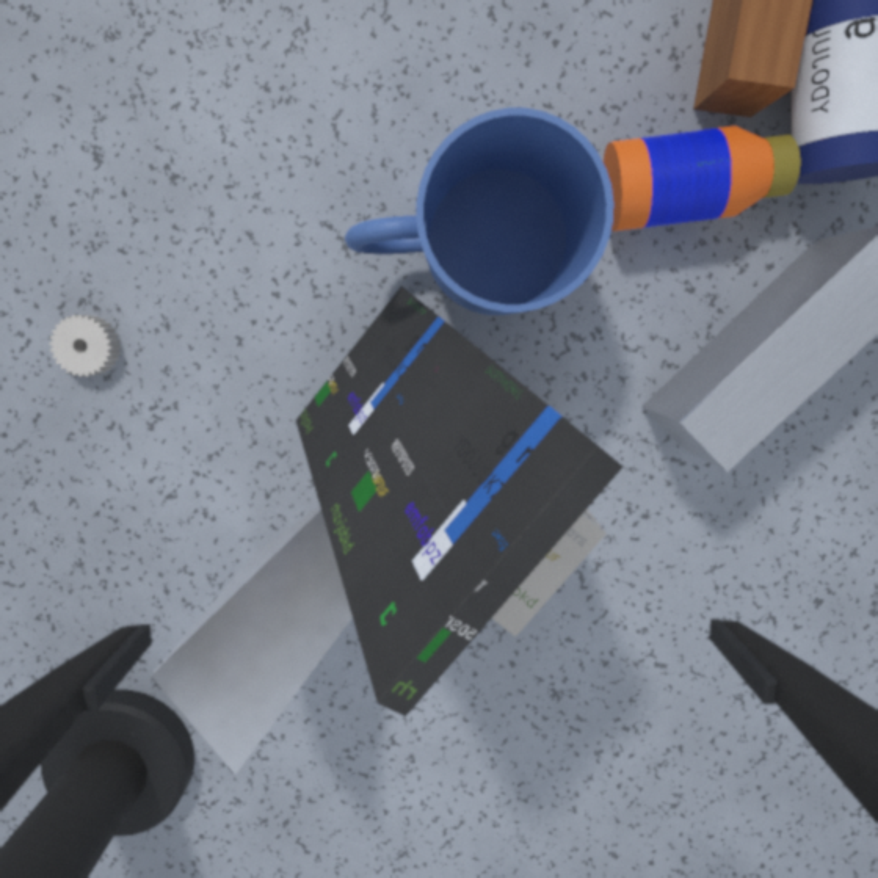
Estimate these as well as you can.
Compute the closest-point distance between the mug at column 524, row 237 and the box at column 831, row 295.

3.4 inches

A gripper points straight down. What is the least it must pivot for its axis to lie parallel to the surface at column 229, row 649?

24 deg

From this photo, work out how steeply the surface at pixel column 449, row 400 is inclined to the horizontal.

68 deg

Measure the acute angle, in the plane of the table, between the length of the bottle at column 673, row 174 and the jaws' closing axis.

7 deg

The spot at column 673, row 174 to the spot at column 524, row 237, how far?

3.3 inches

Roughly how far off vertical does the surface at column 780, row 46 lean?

90 deg

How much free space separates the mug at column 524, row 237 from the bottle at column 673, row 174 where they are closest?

0.8 inches

